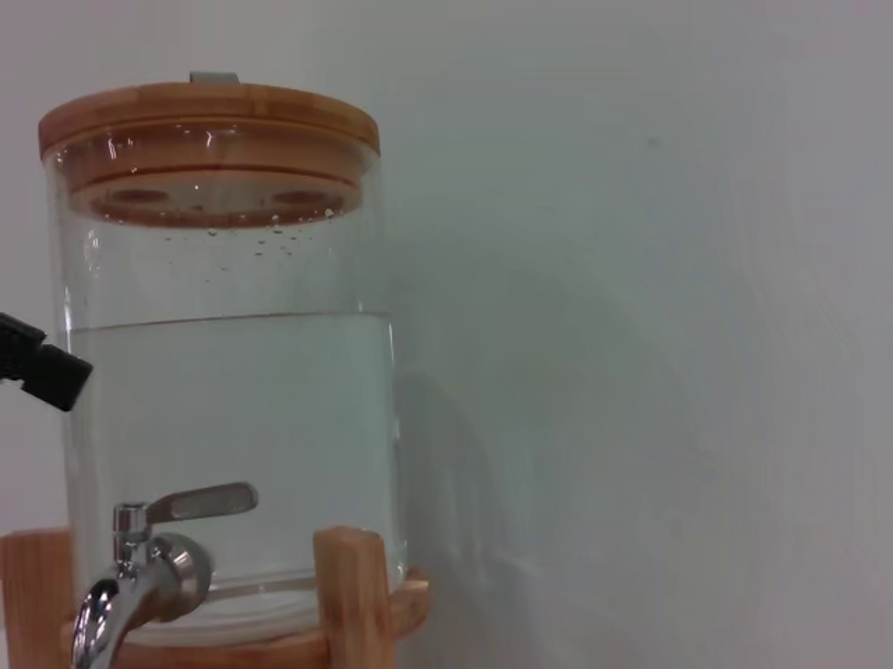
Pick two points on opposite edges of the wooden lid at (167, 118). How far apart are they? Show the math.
Actual span ≈ 13.7 cm
Opposite edges: (40, 120), (368, 116)
Apparent span = √((368 - 40)² + (120 - 116)²) = 328 px
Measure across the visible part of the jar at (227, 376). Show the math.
Actual span ≈ 22.0 cm
Opposite edges: (204, 83), (249, 640)
Apparent span = √((249 - 204)² + (640 - 83)²) = 559 px
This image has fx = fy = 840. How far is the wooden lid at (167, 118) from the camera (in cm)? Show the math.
Depth = focal length × actual span / apparent span = 840 × 13.7 / 328 = 35.1 cm
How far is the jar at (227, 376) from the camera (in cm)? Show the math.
Depth = focal length × actual span / apparent span = 840 × 22.0 / 559 = 33.1 cm
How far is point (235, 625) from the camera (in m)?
0.338
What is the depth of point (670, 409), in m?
0.424
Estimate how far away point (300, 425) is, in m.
0.347
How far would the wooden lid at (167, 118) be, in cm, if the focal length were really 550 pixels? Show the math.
Depth = focal length × actual span / apparent span = 550 × 13.7 / 328 = 23.0 cm
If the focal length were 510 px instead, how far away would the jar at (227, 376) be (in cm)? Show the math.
Depth = focal length × actual span / apparent span = 510 × 22.0 / 559 = 20.1 cm
